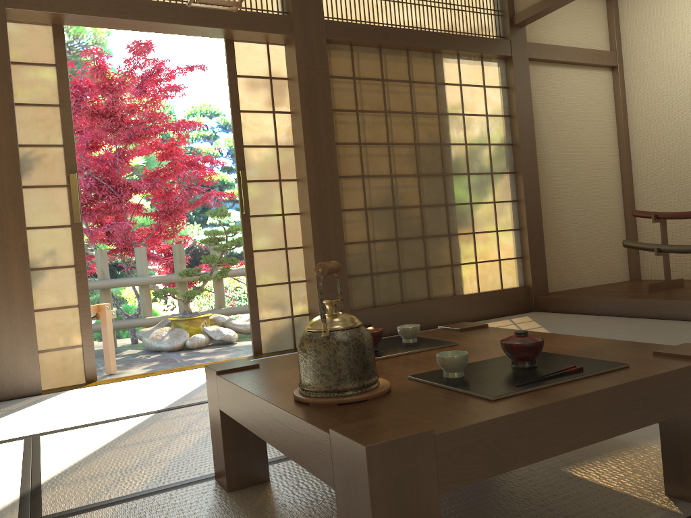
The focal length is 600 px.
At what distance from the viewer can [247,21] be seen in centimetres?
409

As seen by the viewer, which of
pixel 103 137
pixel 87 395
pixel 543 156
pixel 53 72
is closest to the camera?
pixel 87 395

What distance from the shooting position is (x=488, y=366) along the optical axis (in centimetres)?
145

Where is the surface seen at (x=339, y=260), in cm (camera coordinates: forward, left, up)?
(435, 4, -1)

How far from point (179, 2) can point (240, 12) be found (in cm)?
40

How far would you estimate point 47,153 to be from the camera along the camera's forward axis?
12.1 feet

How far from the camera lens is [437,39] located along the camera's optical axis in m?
4.82

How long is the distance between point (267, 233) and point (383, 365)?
2827 mm

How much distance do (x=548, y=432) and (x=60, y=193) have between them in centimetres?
344

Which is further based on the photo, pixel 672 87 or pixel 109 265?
pixel 109 265

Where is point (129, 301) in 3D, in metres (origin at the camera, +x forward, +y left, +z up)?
(9.76, 3.52, -0.70)

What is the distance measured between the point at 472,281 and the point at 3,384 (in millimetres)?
3446

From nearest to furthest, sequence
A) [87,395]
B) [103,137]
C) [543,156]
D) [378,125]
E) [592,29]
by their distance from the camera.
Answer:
[87,395] → [378,125] → [543,156] → [592,29] → [103,137]

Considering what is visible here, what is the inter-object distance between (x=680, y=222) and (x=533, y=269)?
4.94 ft

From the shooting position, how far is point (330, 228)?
14.2ft

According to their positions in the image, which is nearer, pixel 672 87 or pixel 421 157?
pixel 421 157

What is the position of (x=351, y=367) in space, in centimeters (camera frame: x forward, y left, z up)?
(125, -1, -23)

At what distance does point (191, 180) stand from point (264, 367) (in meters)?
5.49

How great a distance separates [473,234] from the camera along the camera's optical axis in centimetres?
503

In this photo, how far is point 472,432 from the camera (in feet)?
3.36

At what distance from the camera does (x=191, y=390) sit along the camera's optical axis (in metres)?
3.17

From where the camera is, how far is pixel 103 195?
6574 millimetres
